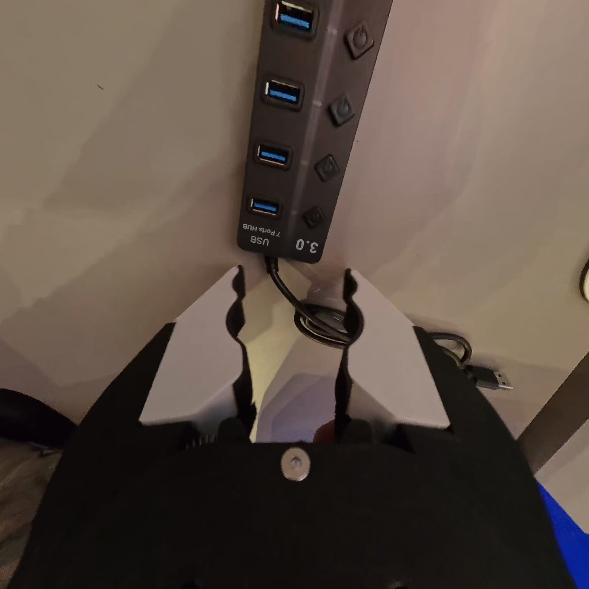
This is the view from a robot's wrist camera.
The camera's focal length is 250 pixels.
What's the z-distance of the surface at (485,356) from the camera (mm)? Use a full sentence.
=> The estimated depth of the surface at (485,356) from the camera is 186 mm.
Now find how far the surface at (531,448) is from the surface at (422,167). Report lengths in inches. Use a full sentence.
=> The 3D distance between the surface at (422,167) and the surface at (531,448) comes to 11.4 in.
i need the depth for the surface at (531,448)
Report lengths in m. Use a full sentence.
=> Looking through the camera, the surface at (531,448) is about 0.237 m away.
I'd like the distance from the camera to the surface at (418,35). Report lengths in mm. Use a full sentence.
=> The surface at (418,35) sits 107 mm from the camera.
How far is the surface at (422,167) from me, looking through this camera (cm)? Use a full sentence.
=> The surface at (422,167) has a depth from the camera of 13.0 cm.
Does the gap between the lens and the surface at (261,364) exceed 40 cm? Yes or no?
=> no
